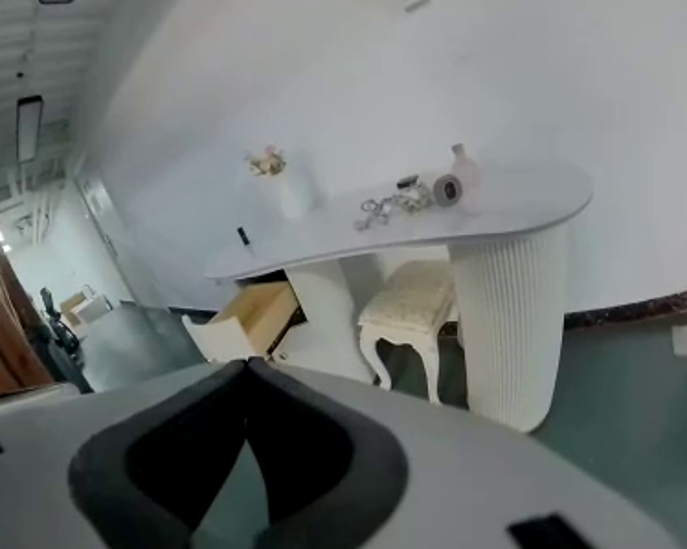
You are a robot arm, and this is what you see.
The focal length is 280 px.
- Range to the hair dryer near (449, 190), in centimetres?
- It's roughly 63.8 centimetres from the lens.
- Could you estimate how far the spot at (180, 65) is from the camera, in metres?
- 1.043 metres or so.
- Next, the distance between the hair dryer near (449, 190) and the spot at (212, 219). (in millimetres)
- Approximately 1442 millimetres.
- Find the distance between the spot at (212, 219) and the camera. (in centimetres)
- 159.5 centimetres or so.
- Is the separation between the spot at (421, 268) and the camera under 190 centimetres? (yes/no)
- yes
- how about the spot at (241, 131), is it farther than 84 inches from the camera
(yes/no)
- no
